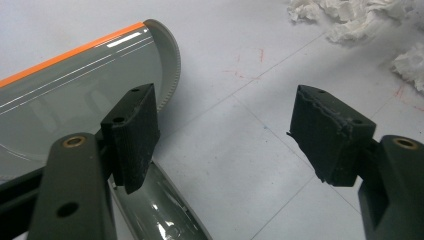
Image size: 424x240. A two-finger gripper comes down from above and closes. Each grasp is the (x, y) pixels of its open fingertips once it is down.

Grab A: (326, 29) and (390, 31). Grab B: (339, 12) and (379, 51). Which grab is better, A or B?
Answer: B

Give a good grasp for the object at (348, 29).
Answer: [[341, 19], [367, 44]]

